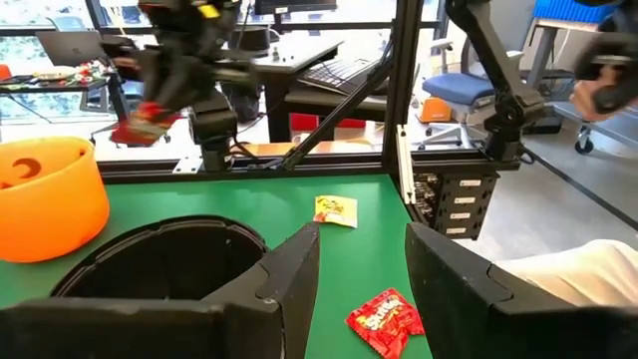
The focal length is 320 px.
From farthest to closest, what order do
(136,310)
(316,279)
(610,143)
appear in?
1. (610,143)
2. (316,279)
3. (136,310)

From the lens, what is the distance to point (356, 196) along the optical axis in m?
0.598

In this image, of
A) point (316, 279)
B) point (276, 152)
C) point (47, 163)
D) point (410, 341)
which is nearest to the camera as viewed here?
point (316, 279)

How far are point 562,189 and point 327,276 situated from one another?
2.365 metres

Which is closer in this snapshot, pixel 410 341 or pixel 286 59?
pixel 410 341

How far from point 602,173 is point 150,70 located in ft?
9.845

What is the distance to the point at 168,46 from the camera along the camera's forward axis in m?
0.364

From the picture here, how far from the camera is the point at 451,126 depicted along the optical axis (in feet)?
9.146

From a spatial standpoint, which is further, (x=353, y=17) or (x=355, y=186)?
(x=353, y=17)

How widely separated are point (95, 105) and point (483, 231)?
2.987m

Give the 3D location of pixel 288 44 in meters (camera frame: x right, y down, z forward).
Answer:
(-0.124, -0.514, 1.198)

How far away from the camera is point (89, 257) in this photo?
0.281 metres

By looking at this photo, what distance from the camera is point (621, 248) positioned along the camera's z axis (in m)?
0.637

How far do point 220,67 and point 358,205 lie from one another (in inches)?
12.71

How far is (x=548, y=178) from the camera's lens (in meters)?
2.287

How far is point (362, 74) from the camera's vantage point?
101.4cm

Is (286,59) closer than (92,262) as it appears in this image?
No

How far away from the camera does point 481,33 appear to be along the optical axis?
1.992ft

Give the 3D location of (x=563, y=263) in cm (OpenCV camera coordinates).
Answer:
(48.5, 16.3, 64.0)

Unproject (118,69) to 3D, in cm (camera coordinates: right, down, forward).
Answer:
(-25.7, -14.3, 40.3)

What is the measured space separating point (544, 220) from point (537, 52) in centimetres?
122.7

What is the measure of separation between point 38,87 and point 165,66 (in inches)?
70.01

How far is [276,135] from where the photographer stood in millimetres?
1031
